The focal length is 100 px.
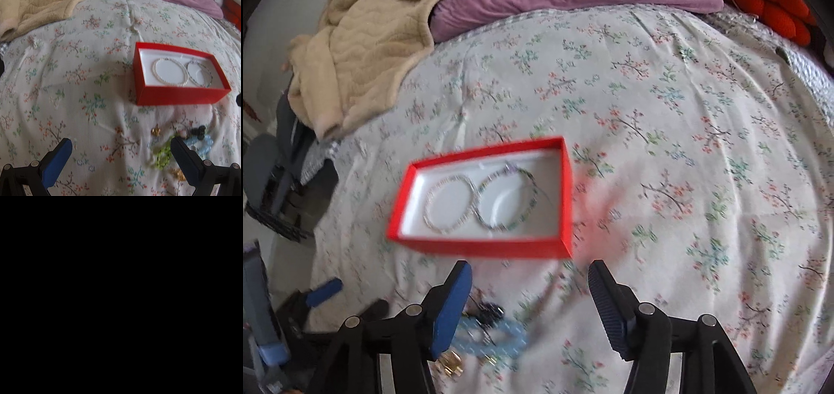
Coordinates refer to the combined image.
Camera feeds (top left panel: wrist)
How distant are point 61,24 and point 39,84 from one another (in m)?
0.215

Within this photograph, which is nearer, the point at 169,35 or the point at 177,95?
the point at 177,95

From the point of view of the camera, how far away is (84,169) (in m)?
0.139

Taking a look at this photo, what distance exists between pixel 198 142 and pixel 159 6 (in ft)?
1.428

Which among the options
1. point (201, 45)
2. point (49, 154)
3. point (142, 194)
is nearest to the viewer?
point (49, 154)

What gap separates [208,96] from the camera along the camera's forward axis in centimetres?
16.2

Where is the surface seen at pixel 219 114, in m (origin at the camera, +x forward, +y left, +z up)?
(0.176, -0.207, -0.031)

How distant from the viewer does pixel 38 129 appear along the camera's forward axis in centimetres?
16.5

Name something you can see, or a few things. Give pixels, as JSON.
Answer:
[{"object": "lime green bead string", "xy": [162, 156]}]

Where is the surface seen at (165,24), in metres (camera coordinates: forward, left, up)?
(0.286, -0.135, 0.226)

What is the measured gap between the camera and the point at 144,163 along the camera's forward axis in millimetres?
146

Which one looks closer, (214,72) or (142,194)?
(142,194)

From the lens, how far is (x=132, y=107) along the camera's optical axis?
0.602ft

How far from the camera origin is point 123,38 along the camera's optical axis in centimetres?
25.3

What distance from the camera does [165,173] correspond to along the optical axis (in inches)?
5.50

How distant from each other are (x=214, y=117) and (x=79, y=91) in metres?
0.265

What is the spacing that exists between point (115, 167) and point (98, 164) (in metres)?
0.023

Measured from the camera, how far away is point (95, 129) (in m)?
0.165
